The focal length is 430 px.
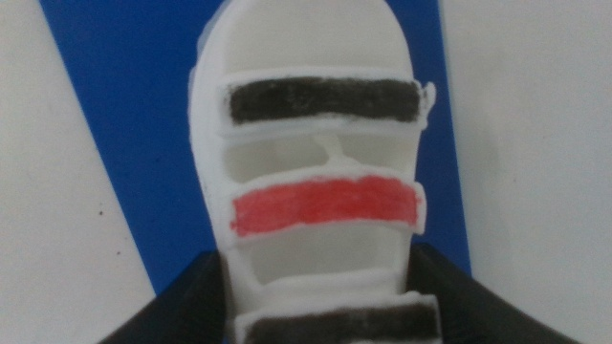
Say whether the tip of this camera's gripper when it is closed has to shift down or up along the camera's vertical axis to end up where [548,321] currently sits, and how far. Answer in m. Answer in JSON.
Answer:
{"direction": "down", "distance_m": 0.027}

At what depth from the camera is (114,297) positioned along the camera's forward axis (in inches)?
5.58

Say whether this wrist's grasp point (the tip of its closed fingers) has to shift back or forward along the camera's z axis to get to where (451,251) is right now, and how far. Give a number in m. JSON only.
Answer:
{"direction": "forward", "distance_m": 0.033}

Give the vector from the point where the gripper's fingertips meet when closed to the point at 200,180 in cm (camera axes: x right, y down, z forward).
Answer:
(-3.5, -2.9, 1.0)

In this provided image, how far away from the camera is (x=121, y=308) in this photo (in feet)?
0.470

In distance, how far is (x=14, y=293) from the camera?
137mm

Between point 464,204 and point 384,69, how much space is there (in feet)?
0.228

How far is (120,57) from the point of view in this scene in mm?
118

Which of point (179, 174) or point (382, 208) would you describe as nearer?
point (382, 208)

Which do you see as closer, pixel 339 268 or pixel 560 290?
pixel 339 268

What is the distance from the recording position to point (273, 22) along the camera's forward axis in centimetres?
9.8

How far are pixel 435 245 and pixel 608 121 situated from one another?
69 millimetres

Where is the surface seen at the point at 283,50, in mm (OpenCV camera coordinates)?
(-5, -27, 97)

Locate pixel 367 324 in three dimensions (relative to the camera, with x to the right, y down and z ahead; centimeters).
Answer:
(1.2, 3.1, 8.7)

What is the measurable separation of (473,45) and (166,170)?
0.323 ft

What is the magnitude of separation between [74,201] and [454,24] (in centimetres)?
12.4

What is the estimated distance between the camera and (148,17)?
0.116 m

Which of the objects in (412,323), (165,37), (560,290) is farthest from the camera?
(560,290)

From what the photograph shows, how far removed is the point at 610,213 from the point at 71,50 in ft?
0.600

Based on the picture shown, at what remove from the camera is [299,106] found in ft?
0.303

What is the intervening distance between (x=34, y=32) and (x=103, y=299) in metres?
0.083

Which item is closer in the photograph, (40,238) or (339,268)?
(339,268)

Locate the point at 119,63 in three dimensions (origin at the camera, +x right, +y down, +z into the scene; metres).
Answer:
(-0.051, -0.030, 0.118)

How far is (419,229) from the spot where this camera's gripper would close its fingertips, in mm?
43

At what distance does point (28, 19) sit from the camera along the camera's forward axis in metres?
0.113

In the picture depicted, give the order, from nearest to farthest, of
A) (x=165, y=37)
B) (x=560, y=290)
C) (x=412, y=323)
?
(x=412, y=323) → (x=165, y=37) → (x=560, y=290)

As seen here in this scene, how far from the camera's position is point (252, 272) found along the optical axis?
0.094 meters
